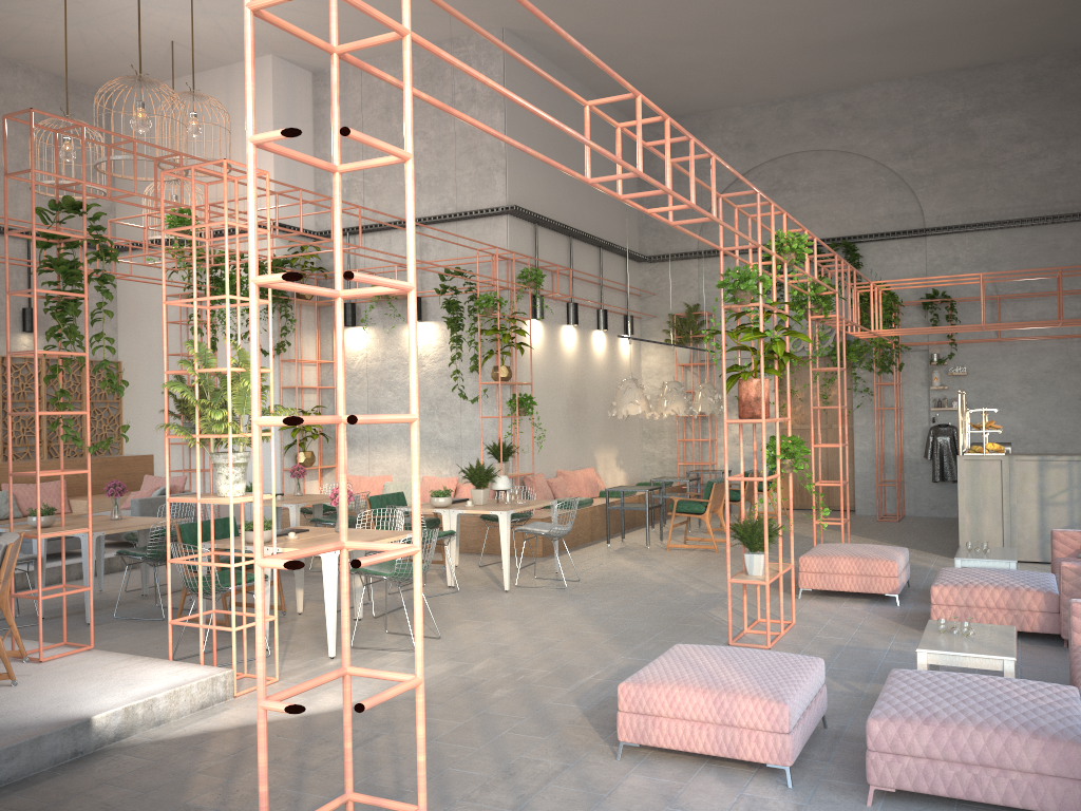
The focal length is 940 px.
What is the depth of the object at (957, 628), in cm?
572.3
